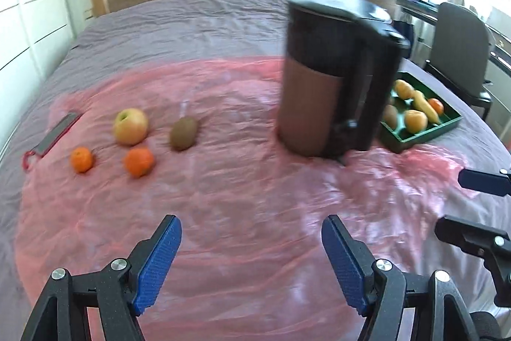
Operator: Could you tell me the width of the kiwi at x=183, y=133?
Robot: 5.0 centimetres
